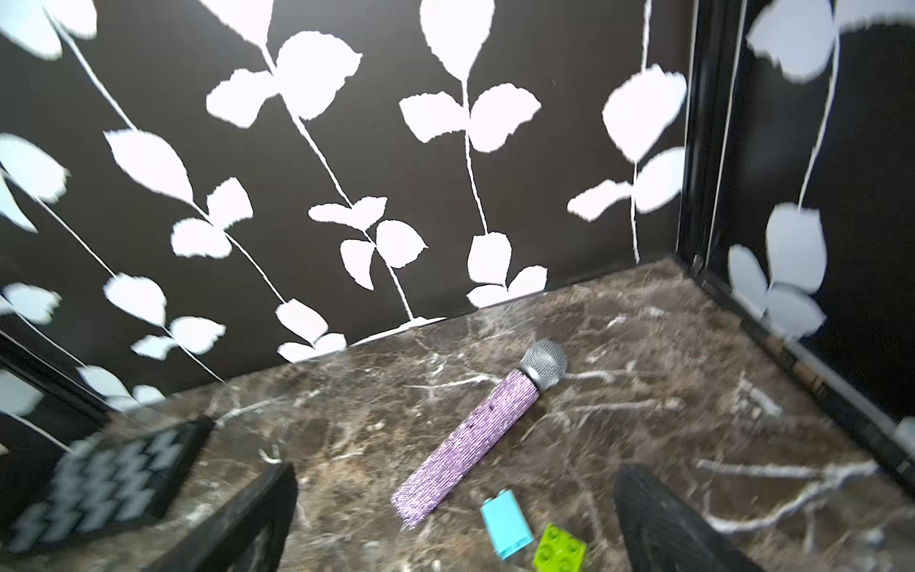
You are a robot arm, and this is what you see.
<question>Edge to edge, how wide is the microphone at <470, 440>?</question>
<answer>I'd put it at 3.9 cm.</answer>
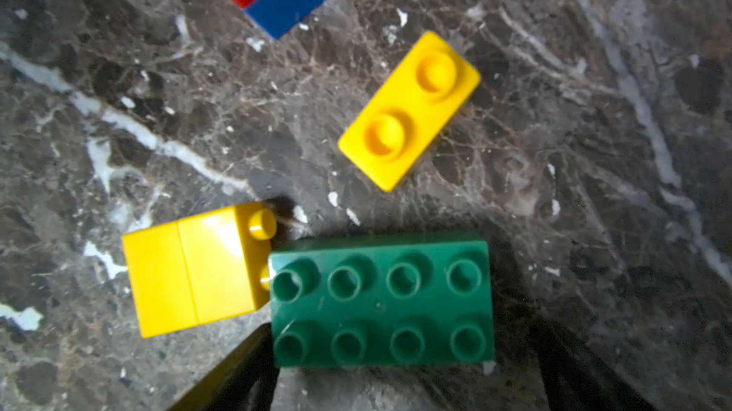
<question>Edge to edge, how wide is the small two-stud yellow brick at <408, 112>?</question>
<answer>I'd put it at 1.6 cm.</answer>
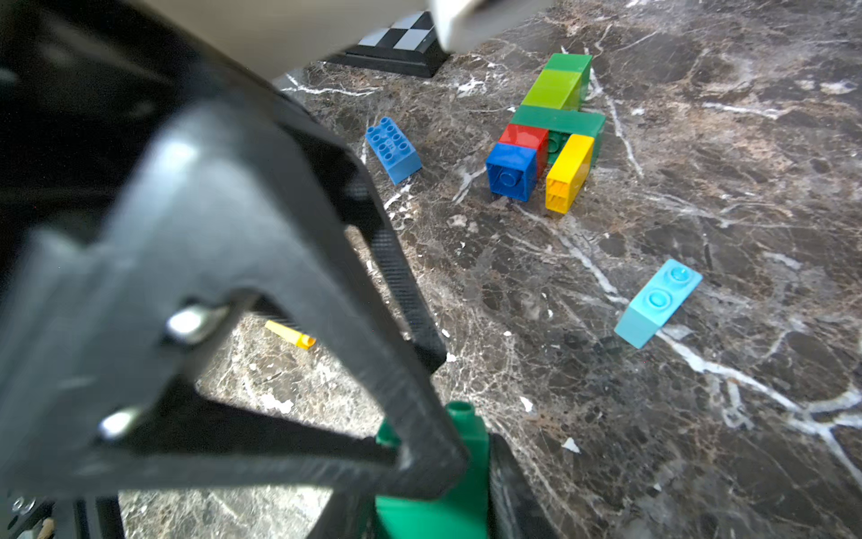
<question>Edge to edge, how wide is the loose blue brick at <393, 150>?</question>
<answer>I'd put it at 3.3 cm.</answer>
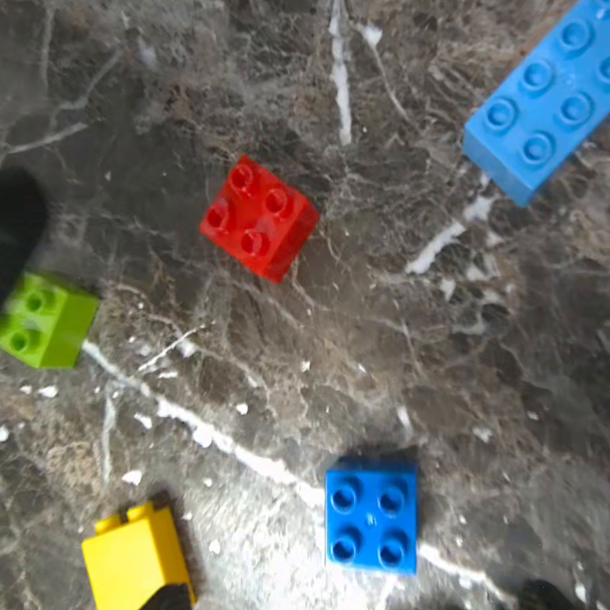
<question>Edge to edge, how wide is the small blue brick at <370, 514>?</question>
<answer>I'd put it at 3.1 cm.</answer>
